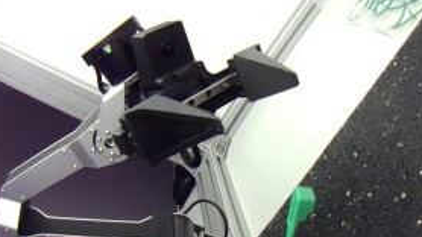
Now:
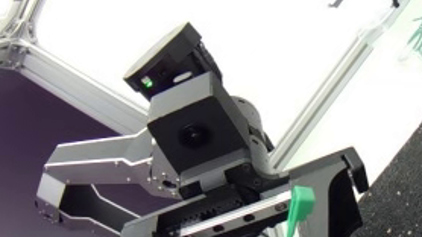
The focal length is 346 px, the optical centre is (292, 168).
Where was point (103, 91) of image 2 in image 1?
[50, 73]
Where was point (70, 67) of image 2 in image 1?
[12, 49]
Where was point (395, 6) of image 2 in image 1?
out of view
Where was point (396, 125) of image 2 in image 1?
[349, 85]
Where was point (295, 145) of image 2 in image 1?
[244, 110]
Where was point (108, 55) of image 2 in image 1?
[50, 33]
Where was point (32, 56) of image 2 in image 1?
out of view
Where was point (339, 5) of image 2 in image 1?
out of view
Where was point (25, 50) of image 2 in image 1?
out of view
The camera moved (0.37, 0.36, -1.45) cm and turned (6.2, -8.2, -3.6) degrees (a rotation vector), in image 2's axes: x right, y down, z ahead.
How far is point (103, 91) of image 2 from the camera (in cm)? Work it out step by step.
Same point in image 1: (50, 73)
Lens distortion: too large to triangulate
Depth by eye ≈ 70.2 cm
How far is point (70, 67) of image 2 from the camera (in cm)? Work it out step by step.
Same point in image 1: (12, 49)
Lens distortion: too large to triangulate
Depth by eye ≈ 67.1 cm
